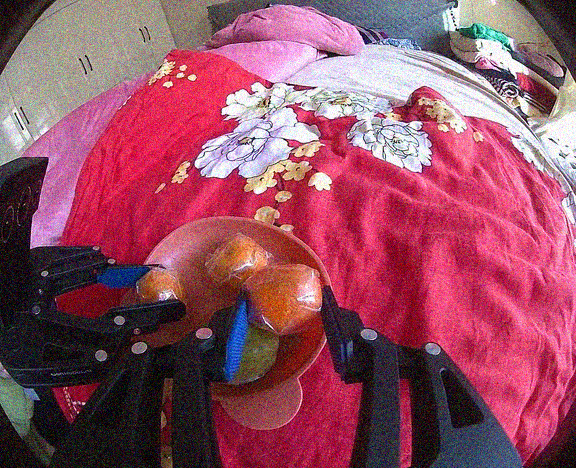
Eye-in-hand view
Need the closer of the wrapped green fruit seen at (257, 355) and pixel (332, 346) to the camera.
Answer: pixel (332, 346)
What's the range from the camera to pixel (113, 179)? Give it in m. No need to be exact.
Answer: 0.28
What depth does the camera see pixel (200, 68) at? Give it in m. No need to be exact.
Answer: 0.30
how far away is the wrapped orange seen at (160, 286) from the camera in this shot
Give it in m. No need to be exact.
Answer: 0.13
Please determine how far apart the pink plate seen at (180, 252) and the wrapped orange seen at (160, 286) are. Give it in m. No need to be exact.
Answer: 0.05
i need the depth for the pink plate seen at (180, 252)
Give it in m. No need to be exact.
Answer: 0.18
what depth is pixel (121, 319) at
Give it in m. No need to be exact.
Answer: 0.09
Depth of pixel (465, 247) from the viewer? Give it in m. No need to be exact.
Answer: 0.13
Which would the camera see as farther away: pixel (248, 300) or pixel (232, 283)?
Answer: pixel (232, 283)
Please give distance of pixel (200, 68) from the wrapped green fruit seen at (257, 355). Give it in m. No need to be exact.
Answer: 0.46
